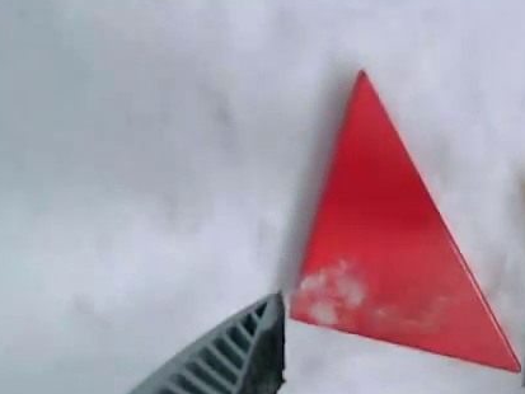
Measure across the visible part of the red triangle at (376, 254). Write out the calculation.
Physical span ≈ 4.6 cm
Edge pixels: (291, 300), (441, 220)
Apparent span = sqrt((441 - 291)^2 + (300 - 220)^2) = 170 px
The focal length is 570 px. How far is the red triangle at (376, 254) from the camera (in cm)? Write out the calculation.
Distance = focal length * physical span / apparent span = 570 * 4.6 / 170 = 15.4 cm
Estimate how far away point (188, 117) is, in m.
0.145
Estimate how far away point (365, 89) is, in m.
0.141
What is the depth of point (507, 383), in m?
0.171
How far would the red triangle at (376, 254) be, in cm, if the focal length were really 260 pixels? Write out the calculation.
Distance = focal length * physical span / apparent span = 260 * 4.6 / 170 = 7.0 cm
